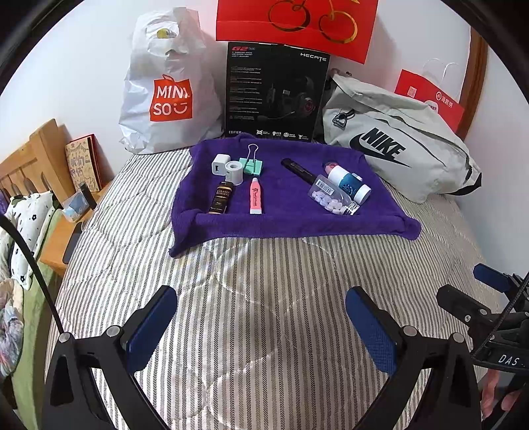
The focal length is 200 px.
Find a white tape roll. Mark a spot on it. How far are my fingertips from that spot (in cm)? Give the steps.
Where the fingertips would meet: at (261, 282), depth ~ 13.1 cm
White tape roll: at (235, 171), depth ~ 30.7 cm
Forward = object depth - fingertip depth = 30.7 - 13.1 = 17.6 cm
Right of the fingertips ~ -4.0 cm
Down from the fingertips ~ -12.5 cm
Distance = sqrt(forward**2 + right**2 + down**2) = sqrt(17.6**2 + (-4.0)**2 + (-12.5)**2) = 22.0 cm
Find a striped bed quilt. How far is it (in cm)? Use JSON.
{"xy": [264, 281], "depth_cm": 23.0}
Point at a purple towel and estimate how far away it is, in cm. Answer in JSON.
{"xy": [288, 225], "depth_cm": 25.2}
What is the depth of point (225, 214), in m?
0.24
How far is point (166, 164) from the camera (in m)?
0.37
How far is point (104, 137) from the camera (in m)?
0.48
